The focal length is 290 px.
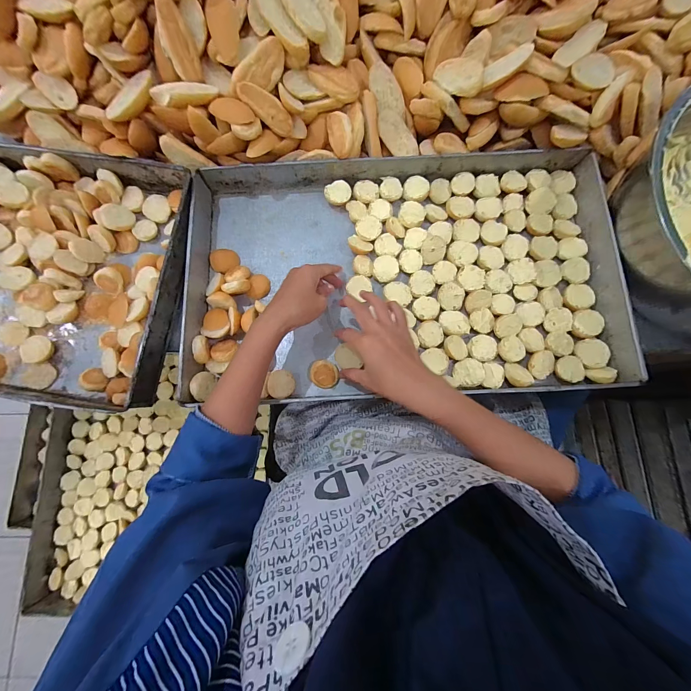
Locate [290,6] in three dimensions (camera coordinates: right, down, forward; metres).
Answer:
(-0.072, -0.447, 0.383)

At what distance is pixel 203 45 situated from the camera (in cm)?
40.2

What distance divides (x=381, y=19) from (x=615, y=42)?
0.347m

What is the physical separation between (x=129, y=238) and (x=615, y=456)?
3.931 feet

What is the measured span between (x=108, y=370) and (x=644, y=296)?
778 mm

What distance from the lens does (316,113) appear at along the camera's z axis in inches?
17.42

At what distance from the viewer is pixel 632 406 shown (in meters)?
0.673

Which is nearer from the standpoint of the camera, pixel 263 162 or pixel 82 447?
pixel 263 162

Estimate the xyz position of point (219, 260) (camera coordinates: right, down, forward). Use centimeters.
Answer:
(-20.1, -13.5, 46.2)

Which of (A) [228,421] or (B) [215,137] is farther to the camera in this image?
(B) [215,137]

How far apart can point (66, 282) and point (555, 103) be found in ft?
2.495

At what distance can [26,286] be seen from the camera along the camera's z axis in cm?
44.4

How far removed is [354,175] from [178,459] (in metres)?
0.466

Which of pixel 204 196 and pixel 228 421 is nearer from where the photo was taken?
pixel 228 421

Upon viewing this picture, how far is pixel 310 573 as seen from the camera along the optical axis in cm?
18.0

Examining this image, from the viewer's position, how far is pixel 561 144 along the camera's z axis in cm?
42.7

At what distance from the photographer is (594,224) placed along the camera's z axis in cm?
43.9

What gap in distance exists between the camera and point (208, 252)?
46.8cm

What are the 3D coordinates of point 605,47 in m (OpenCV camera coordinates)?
(0.388, -0.445, 0.433)

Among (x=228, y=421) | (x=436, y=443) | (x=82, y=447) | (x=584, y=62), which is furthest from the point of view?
(x=82, y=447)

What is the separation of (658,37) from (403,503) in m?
0.707

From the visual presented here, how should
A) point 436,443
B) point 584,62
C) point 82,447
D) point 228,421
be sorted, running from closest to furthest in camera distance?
point 228,421 → point 436,443 → point 584,62 → point 82,447

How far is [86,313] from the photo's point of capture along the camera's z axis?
0.453 m
